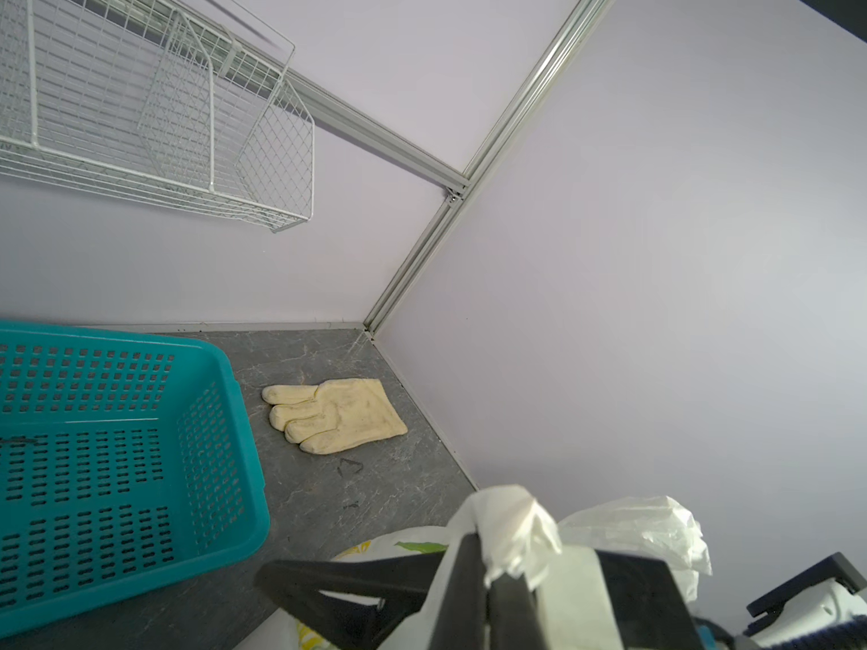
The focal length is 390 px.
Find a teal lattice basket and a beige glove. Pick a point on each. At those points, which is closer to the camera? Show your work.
Teal lattice basket: pixel (208, 426), depth ≈ 45.4 cm
Beige glove: pixel (338, 414), depth ≈ 67.8 cm
Depths: 45.4 < 67.8
Answer: teal lattice basket
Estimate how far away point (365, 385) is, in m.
0.776
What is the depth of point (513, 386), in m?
0.830
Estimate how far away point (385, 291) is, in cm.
95.0
